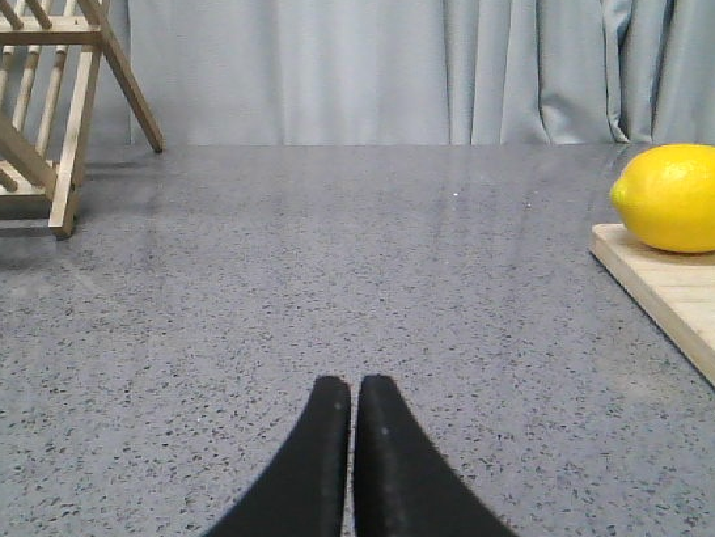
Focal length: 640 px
In the comparison between the surface at 291,368 and the surface at 386,521, the closer to the camera is the surface at 386,521.
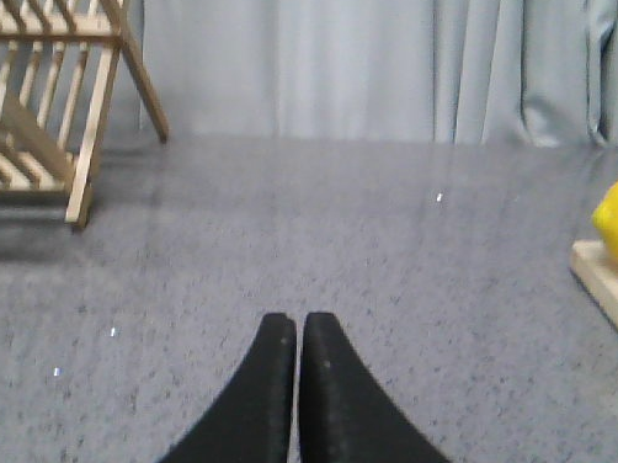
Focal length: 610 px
In the comparison between the surface at 561,286 and the surface at 521,79, the closer to the camera is the surface at 561,286.
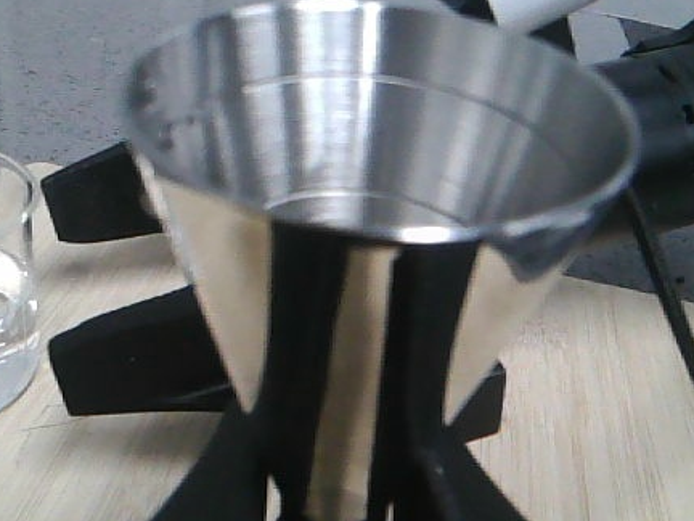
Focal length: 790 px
In the comparison between the surface at 625,404 and the surface at 334,280, the closer to the camera is the surface at 334,280.
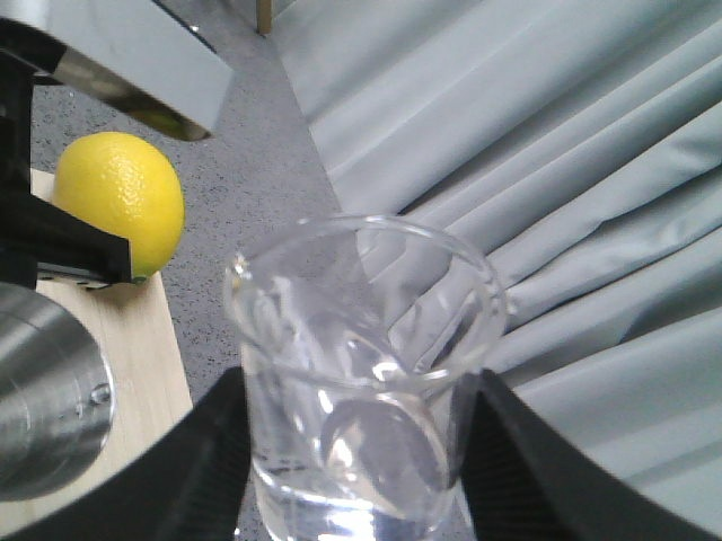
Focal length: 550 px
In the comparison between the surface at 333,120 and the surface at 496,271, the closer to the camera is the surface at 496,271.
